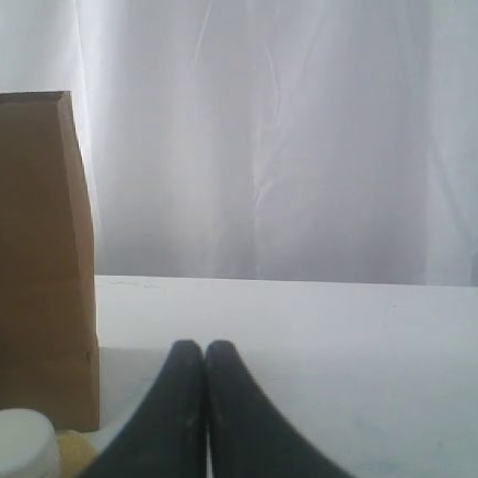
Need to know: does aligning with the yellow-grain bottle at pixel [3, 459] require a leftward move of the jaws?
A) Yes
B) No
A
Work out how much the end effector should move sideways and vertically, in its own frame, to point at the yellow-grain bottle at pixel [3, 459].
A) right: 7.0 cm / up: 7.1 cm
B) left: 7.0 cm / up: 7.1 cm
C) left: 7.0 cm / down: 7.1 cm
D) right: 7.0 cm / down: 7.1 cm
C
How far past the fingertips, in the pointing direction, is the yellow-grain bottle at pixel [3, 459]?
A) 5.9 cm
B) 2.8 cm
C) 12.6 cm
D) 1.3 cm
A
